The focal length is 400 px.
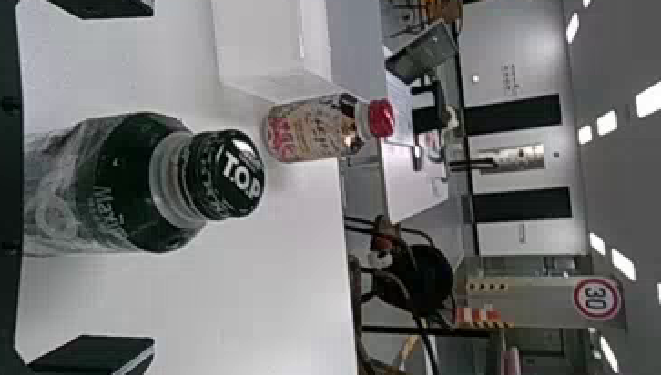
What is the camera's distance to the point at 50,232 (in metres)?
0.144

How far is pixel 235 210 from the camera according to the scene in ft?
0.511

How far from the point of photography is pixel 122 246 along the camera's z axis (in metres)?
0.143

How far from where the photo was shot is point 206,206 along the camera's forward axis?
0.146 metres

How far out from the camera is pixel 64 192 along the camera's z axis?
5.25 inches

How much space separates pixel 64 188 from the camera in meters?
0.133

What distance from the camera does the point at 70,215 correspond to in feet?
0.446

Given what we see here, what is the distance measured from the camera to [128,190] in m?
0.133

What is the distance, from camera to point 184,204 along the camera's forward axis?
14.4 centimetres
